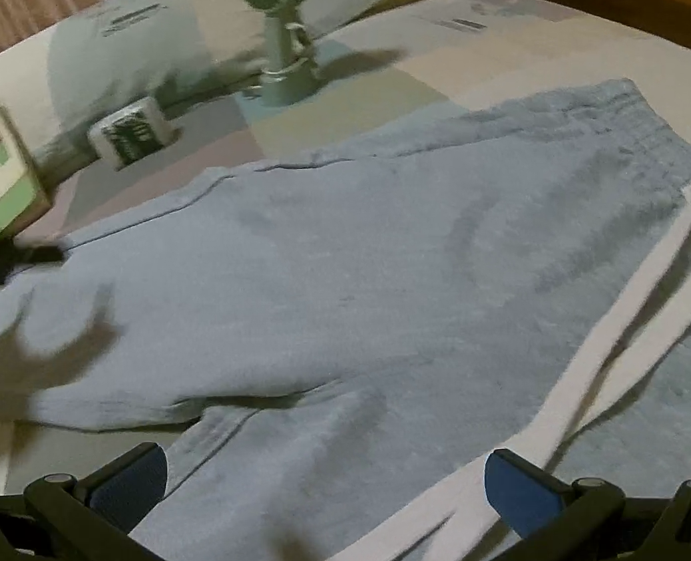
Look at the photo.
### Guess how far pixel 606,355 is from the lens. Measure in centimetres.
18

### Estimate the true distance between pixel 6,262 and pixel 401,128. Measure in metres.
0.32

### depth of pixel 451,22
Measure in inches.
25

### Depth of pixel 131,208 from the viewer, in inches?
17

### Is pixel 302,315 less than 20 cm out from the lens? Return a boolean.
False

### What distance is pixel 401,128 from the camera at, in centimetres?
41

